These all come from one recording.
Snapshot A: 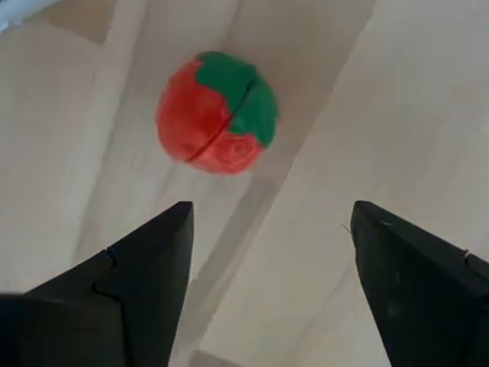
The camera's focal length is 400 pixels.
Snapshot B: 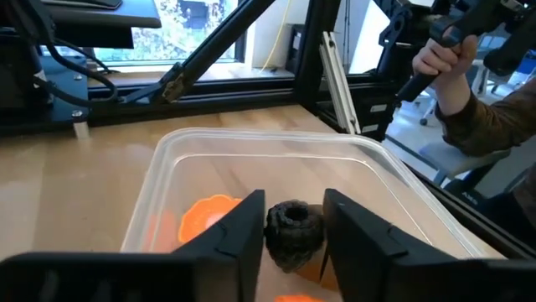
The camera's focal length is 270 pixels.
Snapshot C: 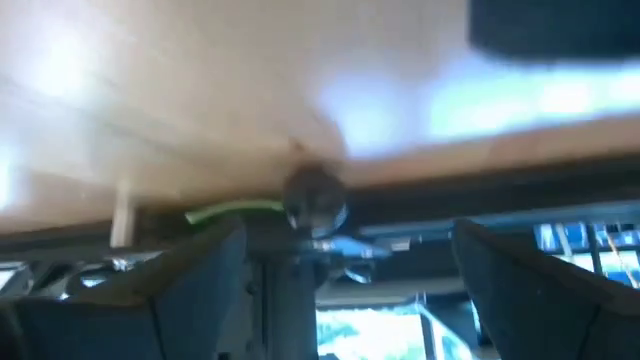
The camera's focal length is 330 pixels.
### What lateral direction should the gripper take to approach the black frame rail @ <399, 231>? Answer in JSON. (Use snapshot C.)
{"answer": "right"}

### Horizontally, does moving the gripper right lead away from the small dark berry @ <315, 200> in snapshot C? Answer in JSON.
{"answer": true}

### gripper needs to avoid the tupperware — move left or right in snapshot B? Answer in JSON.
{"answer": "right"}

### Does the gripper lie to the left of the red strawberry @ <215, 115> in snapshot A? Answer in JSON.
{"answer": false}

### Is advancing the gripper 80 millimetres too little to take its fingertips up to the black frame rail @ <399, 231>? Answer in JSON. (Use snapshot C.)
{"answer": false}

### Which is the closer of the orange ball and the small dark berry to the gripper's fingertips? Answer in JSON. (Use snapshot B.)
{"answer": "small dark berry"}

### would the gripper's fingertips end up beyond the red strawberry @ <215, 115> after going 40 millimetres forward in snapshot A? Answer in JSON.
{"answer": true}

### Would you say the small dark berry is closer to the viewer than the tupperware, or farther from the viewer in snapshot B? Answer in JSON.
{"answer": "closer"}

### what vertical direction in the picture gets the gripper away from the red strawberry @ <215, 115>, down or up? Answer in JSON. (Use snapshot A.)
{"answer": "down"}

